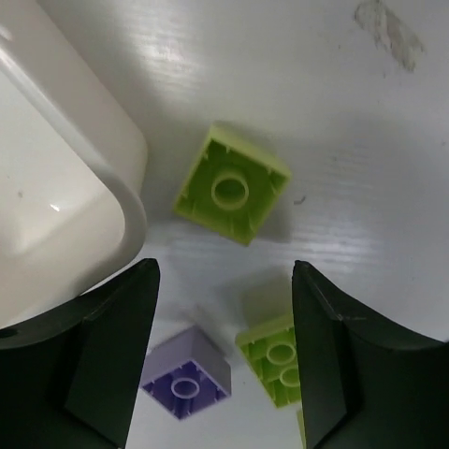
(1) How far is the purple brick near [187, 376] from where the fingertips are (cm)? No need to be exact.
Solution: 6
(2) Under 9 cm from my fingertips to the green brick near [235, 184]? Return a boolean.
Solution: True
